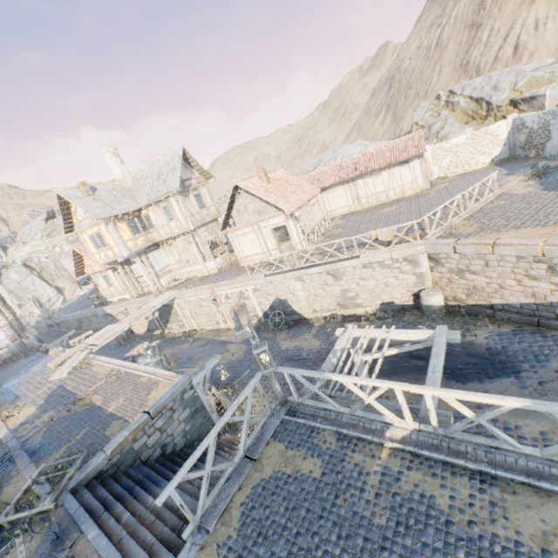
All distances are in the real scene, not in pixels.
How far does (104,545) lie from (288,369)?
484cm

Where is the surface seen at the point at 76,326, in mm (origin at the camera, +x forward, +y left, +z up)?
(29922, 21740, -5096)

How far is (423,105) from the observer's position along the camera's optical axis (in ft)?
103

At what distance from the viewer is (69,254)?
5162cm

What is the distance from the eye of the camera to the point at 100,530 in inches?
225

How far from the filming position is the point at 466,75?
43344 mm

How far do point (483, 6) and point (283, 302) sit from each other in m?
63.0

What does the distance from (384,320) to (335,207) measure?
1508 centimetres

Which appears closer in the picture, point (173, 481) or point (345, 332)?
point (173, 481)

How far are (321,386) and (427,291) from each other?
871 cm

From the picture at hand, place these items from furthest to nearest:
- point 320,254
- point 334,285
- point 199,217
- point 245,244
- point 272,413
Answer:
1. point 199,217
2. point 245,244
3. point 320,254
4. point 334,285
5. point 272,413

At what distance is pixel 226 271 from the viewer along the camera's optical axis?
22.6 m

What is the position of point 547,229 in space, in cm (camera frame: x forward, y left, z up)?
(1025, -988, 181)

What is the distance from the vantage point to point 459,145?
2348 cm

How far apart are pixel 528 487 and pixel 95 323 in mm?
32730

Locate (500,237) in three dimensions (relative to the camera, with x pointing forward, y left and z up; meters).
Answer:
(11.03, -8.74, 1.64)

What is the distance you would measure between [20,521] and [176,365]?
37.7 ft

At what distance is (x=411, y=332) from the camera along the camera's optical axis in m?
8.26

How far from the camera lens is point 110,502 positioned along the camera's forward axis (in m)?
6.71

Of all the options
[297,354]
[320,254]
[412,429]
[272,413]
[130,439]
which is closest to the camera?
[412,429]

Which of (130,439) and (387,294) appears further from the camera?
(387,294)

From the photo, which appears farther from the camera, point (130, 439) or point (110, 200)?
point (110, 200)

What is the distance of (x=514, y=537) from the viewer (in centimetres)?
357
